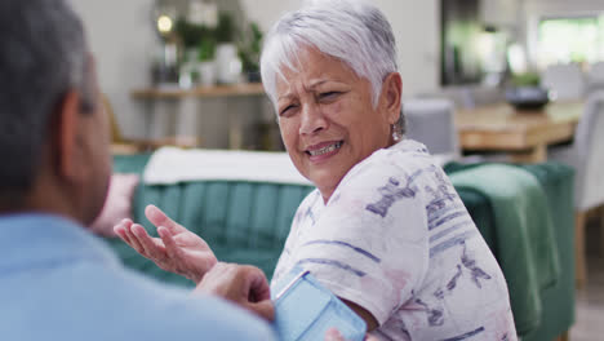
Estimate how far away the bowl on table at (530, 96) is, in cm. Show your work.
Edges: (505, 98), (549, 98)
Actual size ≈ 29.3 cm
Size in the image = 549 − 505 = 44 px
Focal length ≈ 650 px
Distance = focal length × actual size ÷ size in the image = 650 × 29.3 ÷ 44 = 432.8 cm
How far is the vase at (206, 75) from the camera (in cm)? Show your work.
Edges: (206, 61), (206, 86)
Actual size ≈ 20.3 cm
Size in the image = 86 − 61 = 25 px
Distance = focal length × actual size ÷ size in the image = 650 × 20.3 ÷ 25 = 527.8 cm
